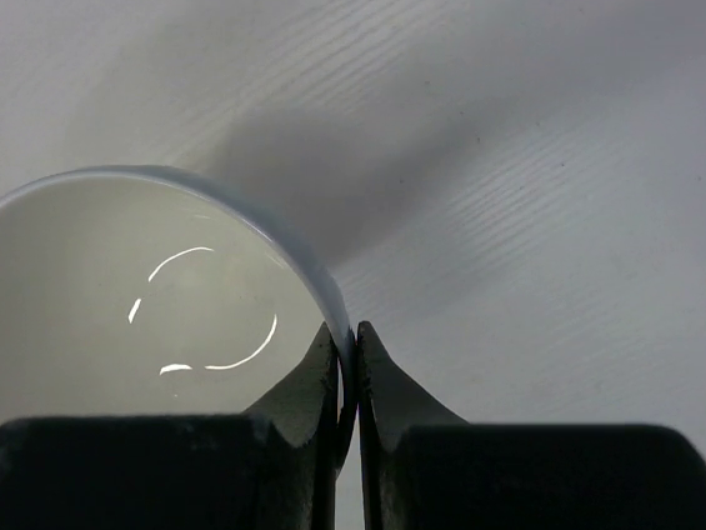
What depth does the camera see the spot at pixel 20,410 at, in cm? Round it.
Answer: Approximately 15 centimetres.
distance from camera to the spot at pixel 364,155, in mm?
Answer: Approximately 205 millimetres.
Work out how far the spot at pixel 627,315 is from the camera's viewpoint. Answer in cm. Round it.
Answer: Approximately 22 centimetres.
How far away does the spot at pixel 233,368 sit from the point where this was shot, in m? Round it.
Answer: Approximately 0.19 metres.
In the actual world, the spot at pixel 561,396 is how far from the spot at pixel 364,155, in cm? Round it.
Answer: Approximately 15 centimetres.
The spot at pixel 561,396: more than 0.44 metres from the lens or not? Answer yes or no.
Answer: No.
